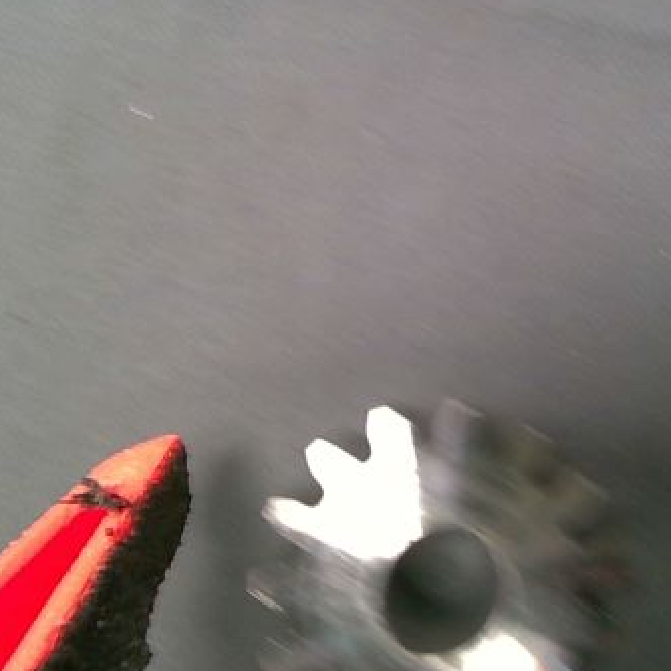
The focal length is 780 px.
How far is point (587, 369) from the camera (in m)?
0.11
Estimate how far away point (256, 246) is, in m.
0.12
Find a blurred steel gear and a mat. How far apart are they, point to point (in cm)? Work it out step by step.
Blurred steel gear: pixel (442, 581), depth ~ 9.1 cm
Mat: pixel (422, 87), depth ~ 11.9 cm
Gap across the image ~ 6.4 cm
Depth gap = 11.9 - 9.1 = 2.8 cm
Distance = sqrt(gap across the image**2 + depth gap**2) = sqrt(6.4**2 + 2.8**2) = 7.0 cm
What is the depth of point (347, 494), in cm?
9.5
